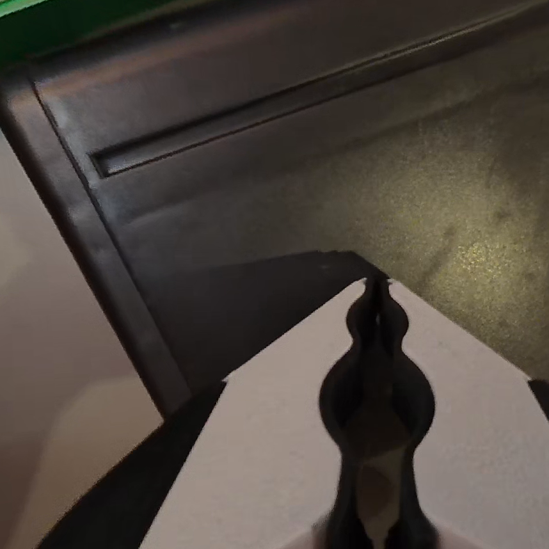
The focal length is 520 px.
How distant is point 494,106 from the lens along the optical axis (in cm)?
14.1

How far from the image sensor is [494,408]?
3.18 inches

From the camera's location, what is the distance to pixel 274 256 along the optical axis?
151mm

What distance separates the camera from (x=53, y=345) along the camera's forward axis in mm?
390

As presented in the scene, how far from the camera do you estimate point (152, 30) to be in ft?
0.48
